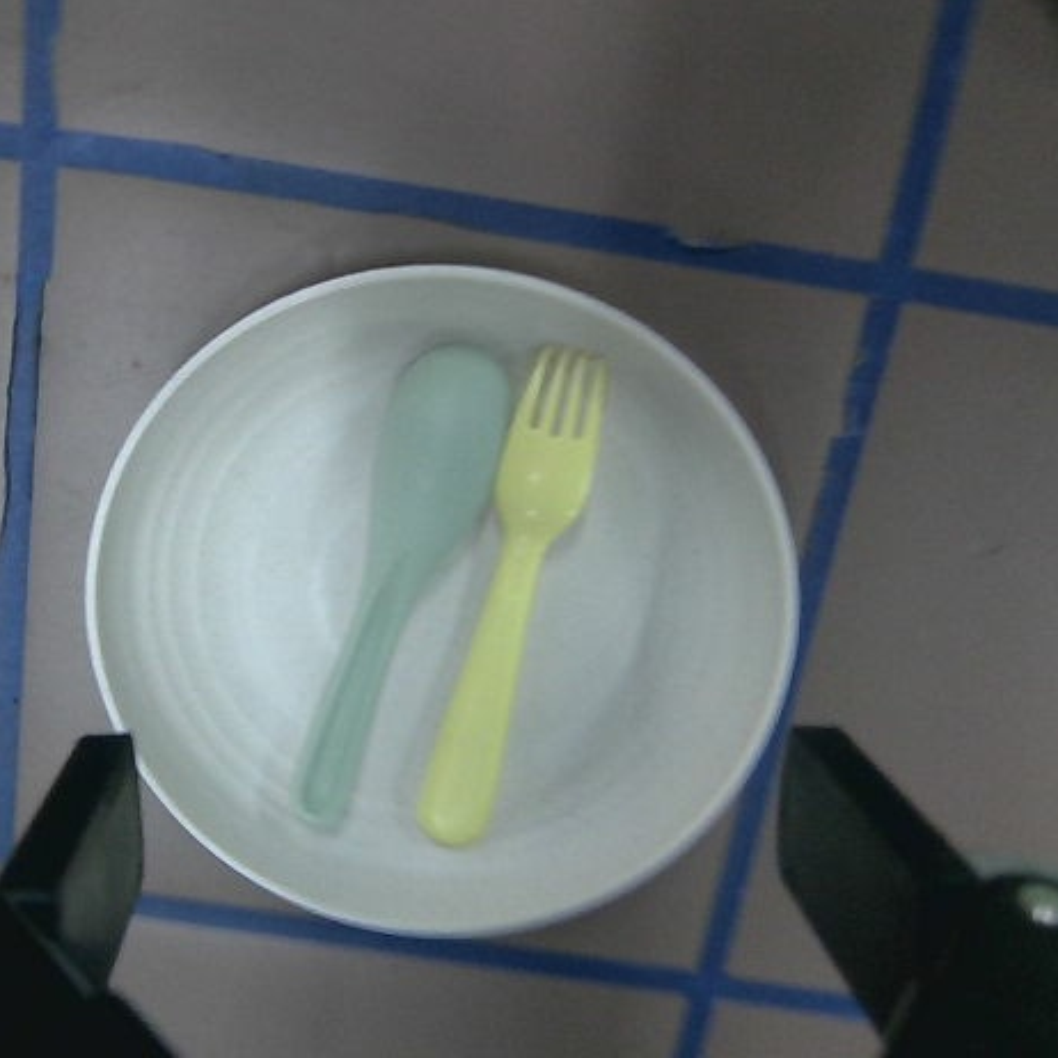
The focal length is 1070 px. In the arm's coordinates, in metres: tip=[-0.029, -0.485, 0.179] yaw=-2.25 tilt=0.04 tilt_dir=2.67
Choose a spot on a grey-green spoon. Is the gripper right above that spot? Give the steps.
Grey-green spoon: at (440, 440)
Going straight down, the gripper lands at: (425, 497)
Gap right in the picture ~ 0.005 m
Gap up in the picture ~ 0.018 m
Picture right, in the arm's axes = (cos(yaw), sin(yaw)) = (cos(-2.25), sin(-2.25)) = (-0.628, -0.778)
Picture up, in the arm's axes = (-sin(yaw), cos(yaw)) = (0.778, -0.628)
Move = gap right * picture right + gap up * picture up = 0.005 * (-0.628, -0.778) + 0.018 * (0.778, -0.628) = (0.011, -0.015) m
Goal = tip + move = (-0.029, -0.485) + (0.011, -0.015) = (-0.018, -0.500) m
Distance to move = sqrt(0.011**2 + (-0.015)**2) = 0.019 m
Lined up (within 0.02 m)? 0.019 < 0.02, so yes
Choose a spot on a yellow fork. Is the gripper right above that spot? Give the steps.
Yellow fork: at (548, 463)
Going straight down, the gripper lands at: (425, 497)
Gap right in the picture ~ 0.035 m
Gap up in the picture ~ 0.013 m
Picture right, in the arm's axes = (cos(yaw), sin(yaw)) = (cos(-2.25), sin(-2.25)) = (-0.628, -0.778)
Picture up, in the arm's axes = (-sin(yaw), cos(yaw)) = (0.778, -0.628)
Move = gap right * picture right + gap up * picture up = 0.035 * (-0.628, -0.778) + 0.013 * (0.778, -0.628) = (-0.012, -0.035) m
Goal = tip + move = (-0.029, -0.485) + (-0.012, -0.035) = (-0.041, -0.520) m
Distance to move = sqrt((-0.012)**2 + (-0.035)**2) = 0.037 m
Lined up (within 0.02 m)? 0.037 >= 0.02, so no
